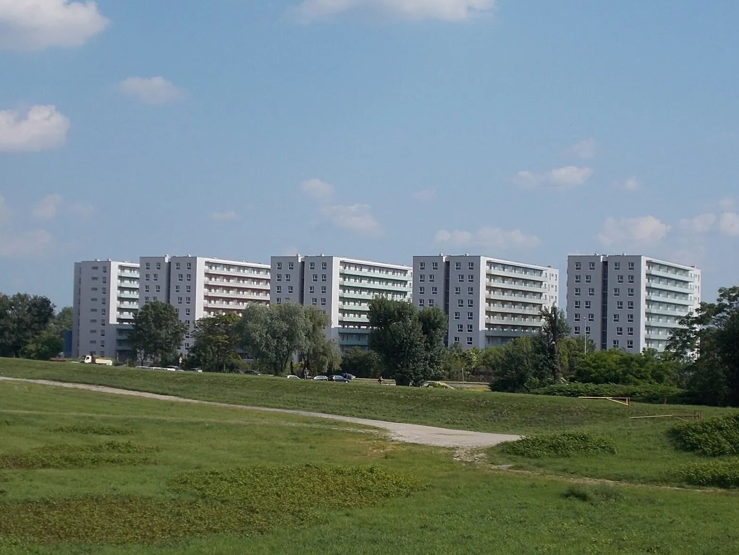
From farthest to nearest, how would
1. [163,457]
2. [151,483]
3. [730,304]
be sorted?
[730,304], [163,457], [151,483]

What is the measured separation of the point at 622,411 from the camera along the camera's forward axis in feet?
151

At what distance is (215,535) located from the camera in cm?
1786

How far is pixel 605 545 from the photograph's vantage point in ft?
58.3

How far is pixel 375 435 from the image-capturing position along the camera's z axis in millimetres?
40664

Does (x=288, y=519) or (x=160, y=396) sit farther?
(x=160, y=396)

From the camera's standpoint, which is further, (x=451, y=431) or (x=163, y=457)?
(x=451, y=431)

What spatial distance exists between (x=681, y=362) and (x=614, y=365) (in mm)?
7087

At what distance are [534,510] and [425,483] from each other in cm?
454

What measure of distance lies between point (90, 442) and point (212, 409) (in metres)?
20.6

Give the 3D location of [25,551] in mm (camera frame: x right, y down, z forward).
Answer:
(-6503, 5188, 15995)

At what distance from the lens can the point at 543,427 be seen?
46.4m

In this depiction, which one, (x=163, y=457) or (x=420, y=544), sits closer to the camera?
(x=420, y=544)

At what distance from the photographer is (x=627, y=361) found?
77.5m

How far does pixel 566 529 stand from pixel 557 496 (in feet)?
13.6

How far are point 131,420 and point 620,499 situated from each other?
26.1m

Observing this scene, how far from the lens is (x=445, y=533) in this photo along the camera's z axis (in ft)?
60.4

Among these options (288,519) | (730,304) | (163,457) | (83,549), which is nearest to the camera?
(83,549)

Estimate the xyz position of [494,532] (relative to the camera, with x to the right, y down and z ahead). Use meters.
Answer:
(2.72, 5.53, 18.64)

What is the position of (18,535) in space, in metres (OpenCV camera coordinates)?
(-7.07, 5.19, 17.03)

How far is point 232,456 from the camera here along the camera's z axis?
96.3 ft

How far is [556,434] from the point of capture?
34.2m

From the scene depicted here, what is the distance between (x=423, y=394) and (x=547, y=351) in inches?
1023
